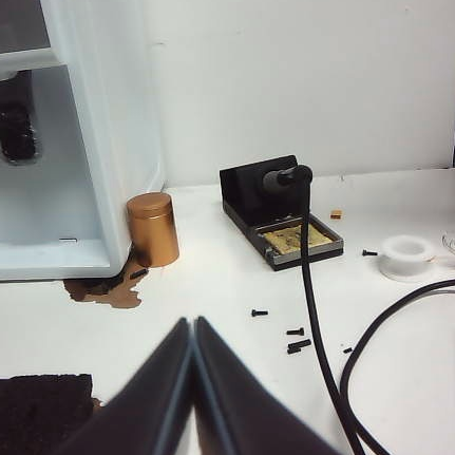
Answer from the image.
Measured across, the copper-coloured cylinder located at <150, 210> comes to 4 centimetres.
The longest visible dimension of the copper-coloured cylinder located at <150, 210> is 7 centimetres.
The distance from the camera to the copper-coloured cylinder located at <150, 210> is 46 centimetres.
